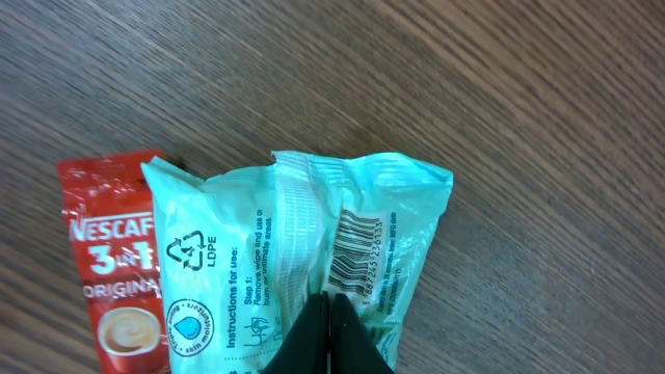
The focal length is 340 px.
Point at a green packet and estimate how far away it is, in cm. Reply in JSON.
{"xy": [298, 228], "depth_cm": 9.3}
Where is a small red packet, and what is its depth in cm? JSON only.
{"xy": [107, 211], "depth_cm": 9.6}
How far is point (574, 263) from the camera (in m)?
0.12
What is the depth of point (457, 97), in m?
0.11
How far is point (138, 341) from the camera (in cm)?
10.1
